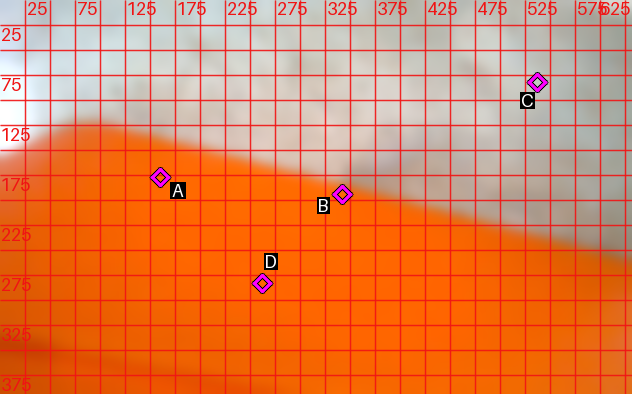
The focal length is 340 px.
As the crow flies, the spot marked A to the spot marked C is 8 centimetres.
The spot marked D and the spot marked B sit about 3 centimetres from each other.
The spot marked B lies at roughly 8 centimetres from the camera.
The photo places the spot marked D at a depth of 5 centimetres.
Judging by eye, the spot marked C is 7 centimetres from the camera.
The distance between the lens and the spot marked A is 7 centimetres.
